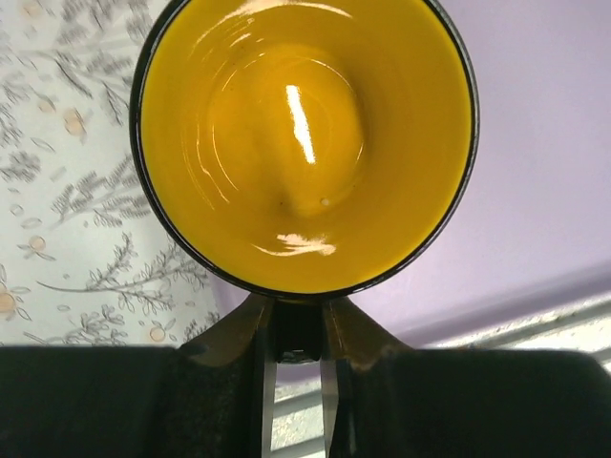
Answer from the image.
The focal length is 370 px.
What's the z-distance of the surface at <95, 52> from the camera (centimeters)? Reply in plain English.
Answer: In this image, the depth of the surface at <95, 52> is roughly 21 centimeters.
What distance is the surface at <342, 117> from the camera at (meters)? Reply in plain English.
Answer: The distance from the camera to the surface at <342, 117> is 0.12 meters.
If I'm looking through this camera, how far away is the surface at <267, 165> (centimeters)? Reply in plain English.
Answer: The range from the camera to the surface at <267, 165> is 12 centimeters.
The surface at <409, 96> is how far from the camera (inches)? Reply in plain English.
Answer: The surface at <409, 96> is at a depth of 4 inches.
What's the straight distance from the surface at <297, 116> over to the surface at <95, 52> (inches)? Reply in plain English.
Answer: Between the surface at <297, 116> and the surface at <95, 52>, the distance is 7 inches.
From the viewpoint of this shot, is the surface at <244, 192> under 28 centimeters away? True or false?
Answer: true
